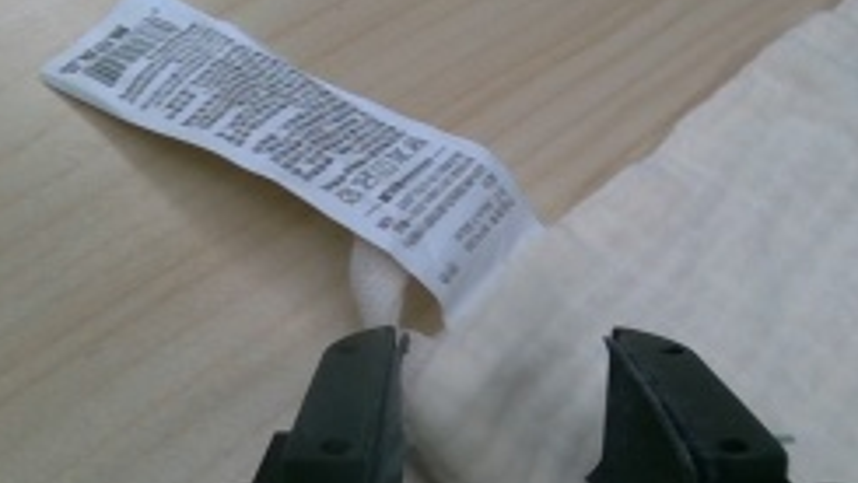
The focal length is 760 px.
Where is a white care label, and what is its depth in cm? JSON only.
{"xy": [166, 64], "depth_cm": 14.2}
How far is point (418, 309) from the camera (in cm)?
12.5
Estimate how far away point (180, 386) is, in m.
0.11
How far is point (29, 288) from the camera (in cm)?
11.7
